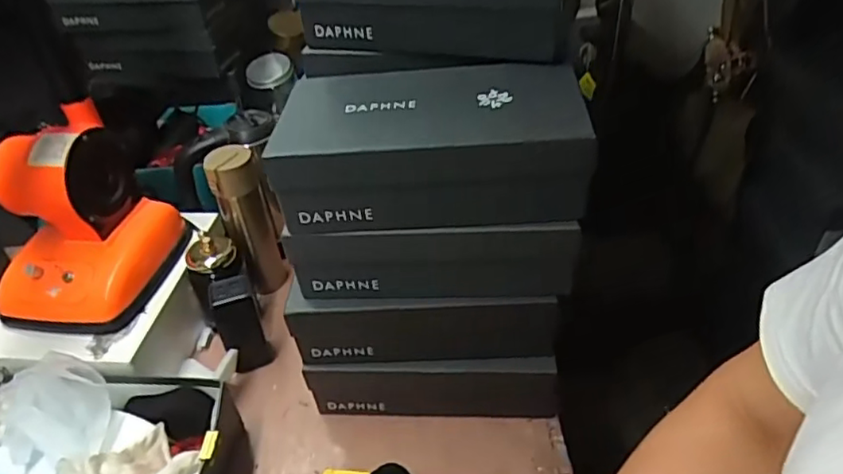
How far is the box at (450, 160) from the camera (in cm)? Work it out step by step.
Opposite edges: (263, 156), (596, 139)
True size ≈ 33.7 cm
Apparent size = √((596 - 263)² + (156 - 139)²) = 333 px
Focal length ≈ 610 px
Depth = focal length × true size / apparent size = 610 × 33.7 / 333 = 61.7 cm
